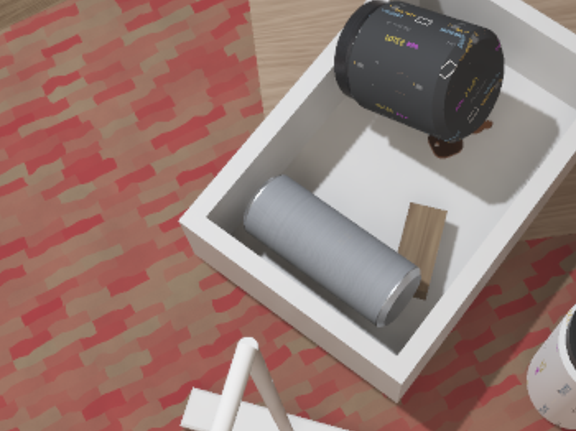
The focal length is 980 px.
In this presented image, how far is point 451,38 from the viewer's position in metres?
0.690

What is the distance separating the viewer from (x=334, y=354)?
742 millimetres

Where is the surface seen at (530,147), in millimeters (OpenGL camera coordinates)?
(199, 56, -800)

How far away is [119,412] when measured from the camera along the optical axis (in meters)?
0.750

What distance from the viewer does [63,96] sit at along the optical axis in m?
0.849

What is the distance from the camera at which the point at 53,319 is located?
2.557 ft

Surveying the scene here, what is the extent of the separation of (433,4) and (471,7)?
0.044 metres

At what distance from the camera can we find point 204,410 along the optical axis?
2.406 ft

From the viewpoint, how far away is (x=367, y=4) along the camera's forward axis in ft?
2.462

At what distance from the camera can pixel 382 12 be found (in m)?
0.731

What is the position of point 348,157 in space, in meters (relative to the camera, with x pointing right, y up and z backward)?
(0.049, 0.048, -0.808)

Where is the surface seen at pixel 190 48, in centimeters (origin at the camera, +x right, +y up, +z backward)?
(-8.3, 14.3, -85.8)

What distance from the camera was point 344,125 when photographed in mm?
818
